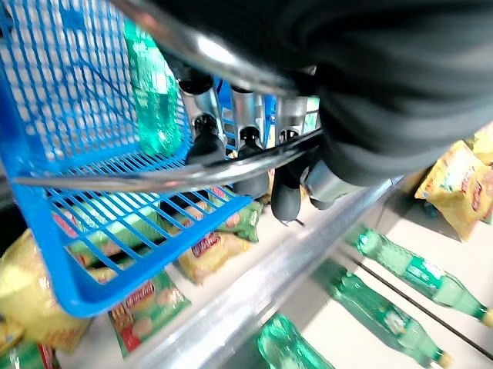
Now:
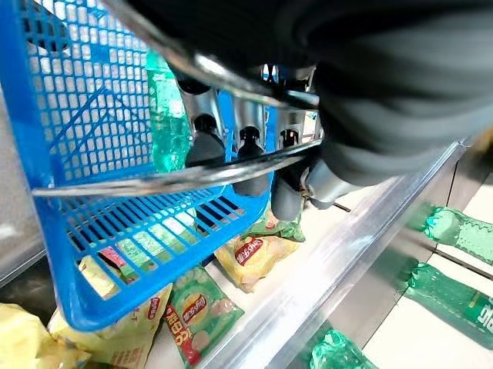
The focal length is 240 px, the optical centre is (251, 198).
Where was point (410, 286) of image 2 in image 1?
[338, 291]
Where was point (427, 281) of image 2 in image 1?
[352, 288]
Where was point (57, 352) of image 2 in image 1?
out of view
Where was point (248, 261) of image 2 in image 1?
[203, 255]
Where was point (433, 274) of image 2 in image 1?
[357, 283]
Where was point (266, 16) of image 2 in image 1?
on the gripper
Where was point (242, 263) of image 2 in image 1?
[197, 256]
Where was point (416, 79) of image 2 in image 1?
on the gripper
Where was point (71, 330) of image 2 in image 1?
[4, 301]
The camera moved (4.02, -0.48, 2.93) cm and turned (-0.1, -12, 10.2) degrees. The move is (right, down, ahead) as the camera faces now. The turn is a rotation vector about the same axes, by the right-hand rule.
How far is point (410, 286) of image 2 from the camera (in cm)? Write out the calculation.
Match in image 1: (338, 291)
Lens distortion: small
Without the rotation = (338, 291) rotated by (0.1, 12, -10.2) degrees = (418, 278)
Parallax in x = 418 − 410 = 8 px, too small to triangulate
Estimated depth ≈ 53.5 cm
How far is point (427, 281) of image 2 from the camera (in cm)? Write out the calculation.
Match in image 1: (352, 288)
Lens distortion: small
Without the rotation = (352, 288) rotated by (0.1, 12, -10.2) degrees = (435, 273)
Parallax in x = 435 − 427 = 8 px, too small to triangulate
Estimated depth ≈ 49.4 cm
